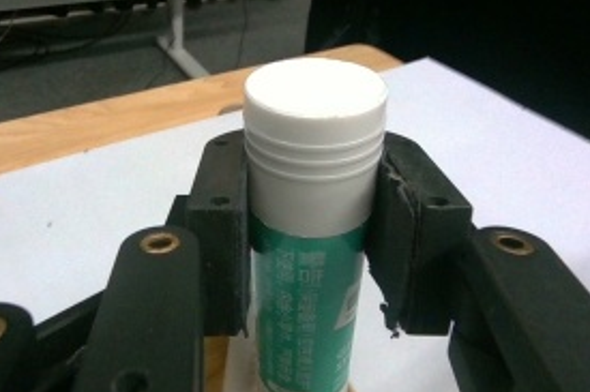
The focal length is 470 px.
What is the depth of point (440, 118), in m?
0.438
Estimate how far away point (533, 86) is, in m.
1.063
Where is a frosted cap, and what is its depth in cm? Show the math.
Pixel: (316, 97)
Opposite edges: (245, 102), (385, 102)
Apparent size = 385 - 245 = 140 px
Physical size ~ 2.5 cm
Depth = focal length * physical size / apparent size = 470 * 2.5 / 140 = 8.4 cm
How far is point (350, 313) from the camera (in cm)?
9.5
